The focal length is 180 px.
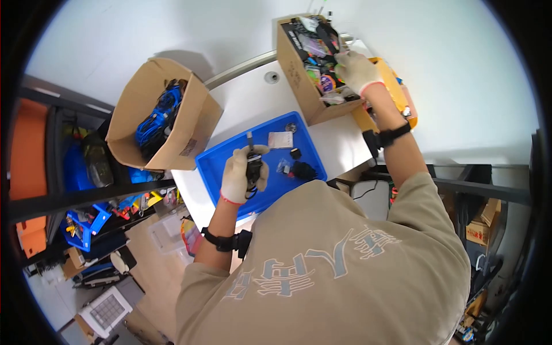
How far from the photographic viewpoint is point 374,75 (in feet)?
1.010

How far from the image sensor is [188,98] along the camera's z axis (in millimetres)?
381

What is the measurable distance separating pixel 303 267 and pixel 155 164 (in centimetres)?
42.4

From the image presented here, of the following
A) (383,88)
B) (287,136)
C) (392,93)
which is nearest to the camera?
(383,88)

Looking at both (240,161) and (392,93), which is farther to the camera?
(392,93)

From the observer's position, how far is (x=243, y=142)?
2.224 ft

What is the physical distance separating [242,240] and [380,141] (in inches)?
15.63

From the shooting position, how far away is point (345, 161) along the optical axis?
0.703 meters

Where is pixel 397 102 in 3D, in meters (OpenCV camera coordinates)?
(0.446, -0.259, 0.486)

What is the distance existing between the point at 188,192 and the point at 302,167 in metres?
0.493

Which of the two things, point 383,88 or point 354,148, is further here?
point 354,148

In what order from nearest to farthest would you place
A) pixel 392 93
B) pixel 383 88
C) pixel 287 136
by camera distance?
1. pixel 383 88
2. pixel 392 93
3. pixel 287 136

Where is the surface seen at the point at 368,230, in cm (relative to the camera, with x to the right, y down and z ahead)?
(14.8, 8.8, 23.9)

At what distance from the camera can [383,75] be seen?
47.6 centimetres

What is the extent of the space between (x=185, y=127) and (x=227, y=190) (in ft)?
0.749

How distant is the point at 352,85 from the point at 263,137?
403mm

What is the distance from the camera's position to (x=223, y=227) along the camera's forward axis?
0.366m

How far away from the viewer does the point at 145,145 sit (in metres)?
0.480

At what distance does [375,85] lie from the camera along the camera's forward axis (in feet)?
0.965

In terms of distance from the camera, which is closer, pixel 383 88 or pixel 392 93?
pixel 383 88

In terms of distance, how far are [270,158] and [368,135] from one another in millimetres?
395

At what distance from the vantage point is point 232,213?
371 millimetres

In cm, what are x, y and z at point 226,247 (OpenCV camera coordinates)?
(-11.0, 17.1, 38.0)
